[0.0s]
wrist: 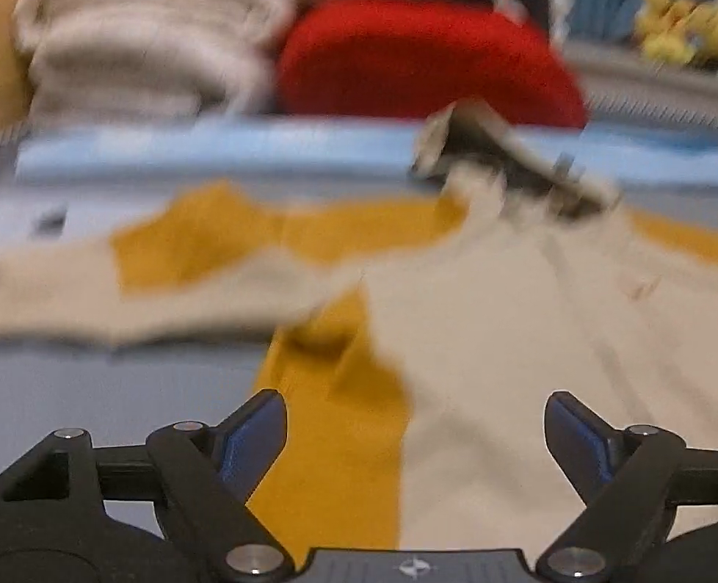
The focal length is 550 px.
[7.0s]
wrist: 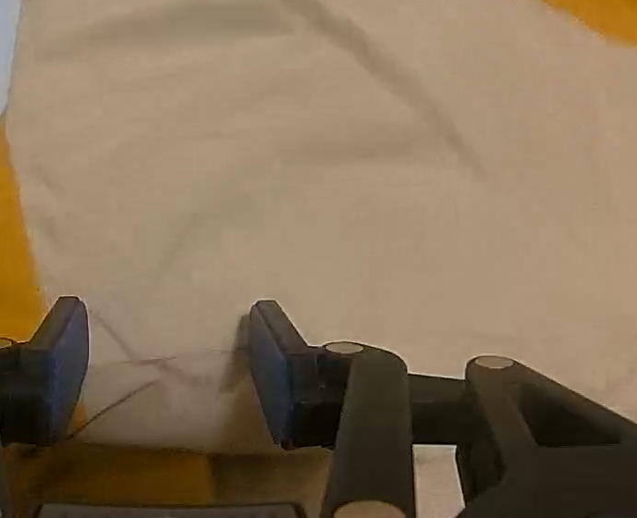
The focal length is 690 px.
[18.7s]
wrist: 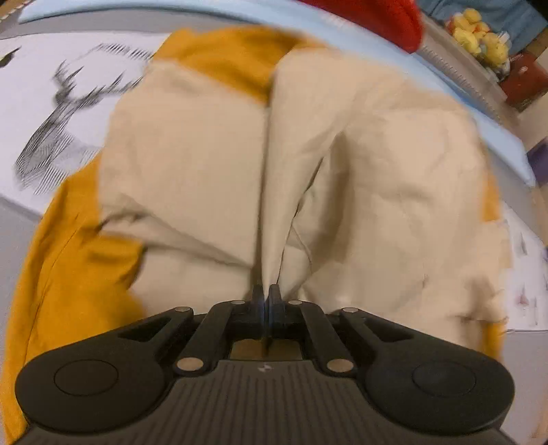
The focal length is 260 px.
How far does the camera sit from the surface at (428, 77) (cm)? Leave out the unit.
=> 44.8
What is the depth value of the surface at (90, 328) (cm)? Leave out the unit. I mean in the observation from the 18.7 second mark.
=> 12.6
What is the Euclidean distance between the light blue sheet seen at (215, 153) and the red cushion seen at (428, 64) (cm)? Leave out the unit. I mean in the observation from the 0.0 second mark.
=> 40.5
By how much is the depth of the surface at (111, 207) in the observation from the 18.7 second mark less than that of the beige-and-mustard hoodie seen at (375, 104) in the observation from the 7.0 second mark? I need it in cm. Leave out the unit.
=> 6.0
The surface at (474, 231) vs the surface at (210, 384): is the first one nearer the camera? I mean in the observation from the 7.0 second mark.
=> no
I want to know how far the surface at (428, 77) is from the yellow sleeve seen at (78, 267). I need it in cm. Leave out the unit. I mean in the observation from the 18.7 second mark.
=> 72.7
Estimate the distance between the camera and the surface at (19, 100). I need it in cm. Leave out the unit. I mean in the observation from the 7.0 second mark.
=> 18.0
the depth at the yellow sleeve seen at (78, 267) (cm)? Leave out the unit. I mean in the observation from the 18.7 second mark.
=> 13.8
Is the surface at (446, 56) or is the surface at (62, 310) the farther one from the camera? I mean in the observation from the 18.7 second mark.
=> surface at (446, 56)
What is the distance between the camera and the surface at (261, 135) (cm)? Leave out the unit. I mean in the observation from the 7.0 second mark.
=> 19.6
